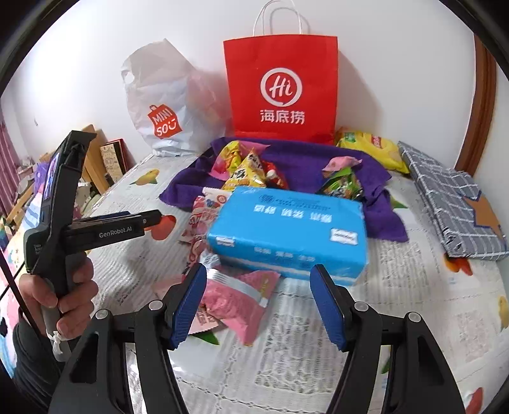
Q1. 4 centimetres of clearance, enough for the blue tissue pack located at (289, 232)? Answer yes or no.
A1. No.

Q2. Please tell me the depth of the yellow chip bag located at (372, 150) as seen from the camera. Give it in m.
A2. 0.365 metres.

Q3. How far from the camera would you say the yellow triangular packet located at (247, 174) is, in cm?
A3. 26.0 centimetres.

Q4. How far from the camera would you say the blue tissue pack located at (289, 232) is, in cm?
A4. 17.9 centimetres.

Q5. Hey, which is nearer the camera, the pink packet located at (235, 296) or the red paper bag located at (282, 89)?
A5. The pink packet.

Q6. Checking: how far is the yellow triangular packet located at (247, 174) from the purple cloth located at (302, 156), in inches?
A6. 7.5 inches.

